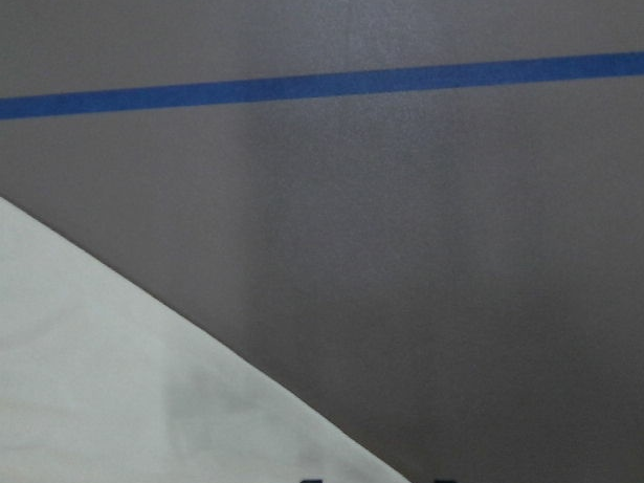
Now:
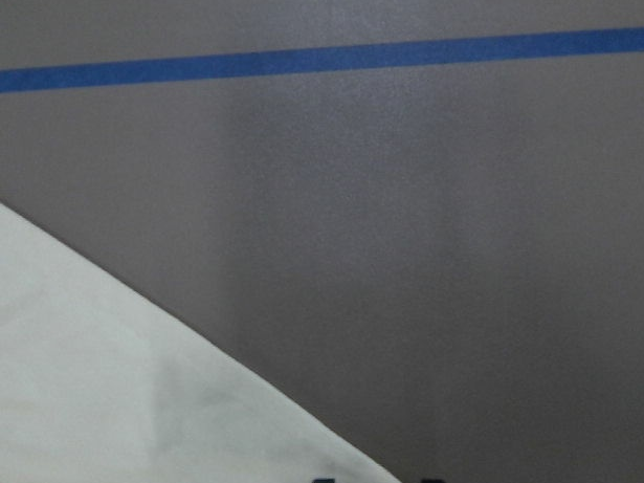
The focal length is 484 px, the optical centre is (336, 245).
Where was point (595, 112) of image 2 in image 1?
[602, 134]
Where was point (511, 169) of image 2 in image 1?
[521, 188]
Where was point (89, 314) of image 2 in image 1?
[122, 326]
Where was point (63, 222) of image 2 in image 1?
[97, 239]
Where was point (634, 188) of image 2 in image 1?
[640, 206]
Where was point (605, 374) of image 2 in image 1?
[612, 386]
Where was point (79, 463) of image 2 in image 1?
[112, 466]
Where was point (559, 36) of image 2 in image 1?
[568, 60]
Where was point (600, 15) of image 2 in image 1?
[607, 39]
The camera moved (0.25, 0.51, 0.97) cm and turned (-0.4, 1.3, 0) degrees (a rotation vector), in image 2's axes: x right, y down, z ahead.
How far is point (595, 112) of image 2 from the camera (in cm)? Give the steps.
Match in image 1: (602, 134)
Lens distortion: small
Corrected for the turn = (602, 134) rotated by (0.4, -1.3, 0) degrees = (588, 132)
Shift in y = 132 - 112 = 20 px
Pixels from centre = 132 - 245 = -113 px
Depth = (focal length * move down - pixels from centre * move ahead) / shift = (484 * 0.51 - (-113) * 0.97) / 20 = (246.84 - (-109.61)) / 20 = 356.45 / 20 = 17.8 cm
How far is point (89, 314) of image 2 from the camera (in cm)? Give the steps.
Match in image 1: (122, 326)
Lens distortion: small
Corrected for the turn = (122, 326) rotated by (0.4, -1.3, 0) degrees = (109, 323)
Shift in x = 109 - 89 = 20 px
Pixels from centre = 109 - 336 = -227 px
Depth = (focal length * move right - pixels from centre * move ahead) / shift = (484 * 0.25 - (-227) * 0.97) / 20 = (121 - (-220.19)) / 20 = 341.19 / 20 = 17.1 cm
